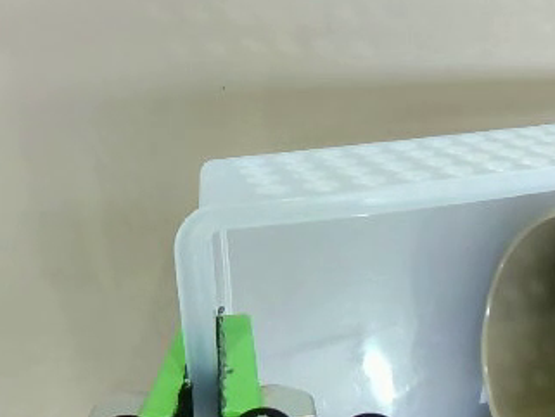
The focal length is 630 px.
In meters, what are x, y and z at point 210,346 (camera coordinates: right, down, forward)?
(-0.014, 0.030, 0.133)

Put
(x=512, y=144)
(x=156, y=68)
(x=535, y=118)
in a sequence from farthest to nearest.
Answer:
1. (x=535, y=118)
2. (x=156, y=68)
3. (x=512, y=144)

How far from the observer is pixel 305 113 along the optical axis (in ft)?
0.69

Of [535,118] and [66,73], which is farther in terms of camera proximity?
[535,118]

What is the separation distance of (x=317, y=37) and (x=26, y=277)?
0.453ft

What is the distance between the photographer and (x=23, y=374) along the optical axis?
238 millimetres

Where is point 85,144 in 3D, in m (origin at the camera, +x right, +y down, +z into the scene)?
(-0.066, -0.022, 0.207)

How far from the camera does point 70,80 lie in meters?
0.20

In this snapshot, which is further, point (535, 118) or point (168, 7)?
point (535, 118)

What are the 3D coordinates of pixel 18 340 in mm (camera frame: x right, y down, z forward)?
(-102, 54, 232)

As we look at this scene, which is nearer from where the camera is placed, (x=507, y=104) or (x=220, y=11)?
(x=220, y=11)

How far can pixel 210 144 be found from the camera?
0.21 metres

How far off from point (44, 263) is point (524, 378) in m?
0.19

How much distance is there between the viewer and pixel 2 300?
22.5 centimetres

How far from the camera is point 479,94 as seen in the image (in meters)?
0.22

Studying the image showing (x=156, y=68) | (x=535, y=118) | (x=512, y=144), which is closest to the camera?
(x=512, y=144)

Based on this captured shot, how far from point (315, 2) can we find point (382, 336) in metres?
0.13

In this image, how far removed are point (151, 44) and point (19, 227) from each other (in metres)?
0.08

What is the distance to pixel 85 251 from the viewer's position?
22.1 centimetres

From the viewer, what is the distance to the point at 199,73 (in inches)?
7.99

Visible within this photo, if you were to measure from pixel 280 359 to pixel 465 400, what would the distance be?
0.08m

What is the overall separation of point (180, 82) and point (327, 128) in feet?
0.17

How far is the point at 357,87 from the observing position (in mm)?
210
